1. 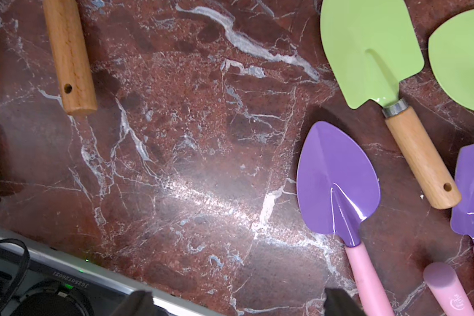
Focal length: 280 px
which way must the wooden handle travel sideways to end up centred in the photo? left
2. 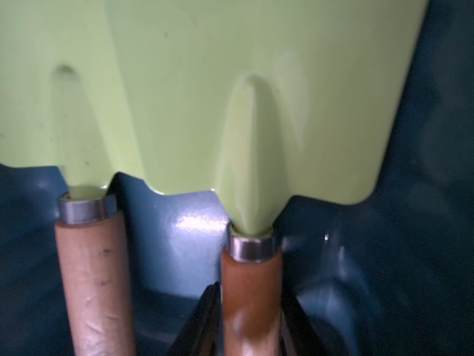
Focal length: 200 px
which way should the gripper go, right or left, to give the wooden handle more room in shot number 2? right
